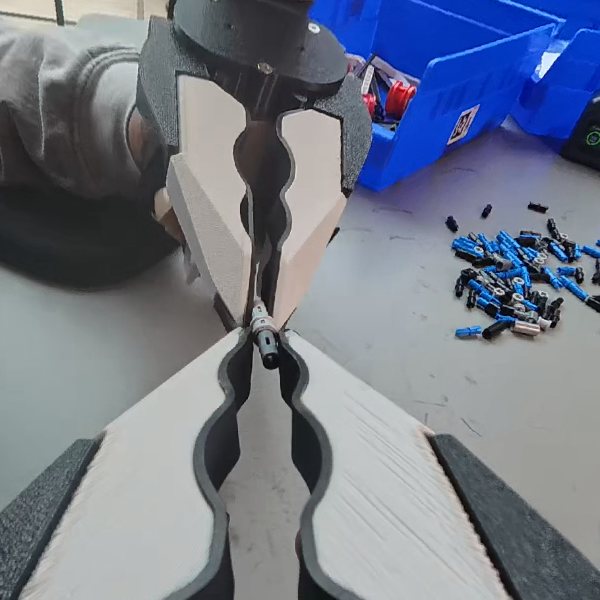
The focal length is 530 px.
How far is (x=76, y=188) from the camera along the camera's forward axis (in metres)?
0.337

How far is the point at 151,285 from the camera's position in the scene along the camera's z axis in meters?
0.322

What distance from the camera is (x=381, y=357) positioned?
0.310 meters

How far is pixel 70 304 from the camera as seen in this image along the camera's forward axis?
295 mm

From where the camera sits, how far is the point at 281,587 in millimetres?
192

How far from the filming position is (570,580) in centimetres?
6.7

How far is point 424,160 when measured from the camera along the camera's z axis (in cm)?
50.9

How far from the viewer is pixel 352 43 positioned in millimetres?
674

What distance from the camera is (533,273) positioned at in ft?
1.336
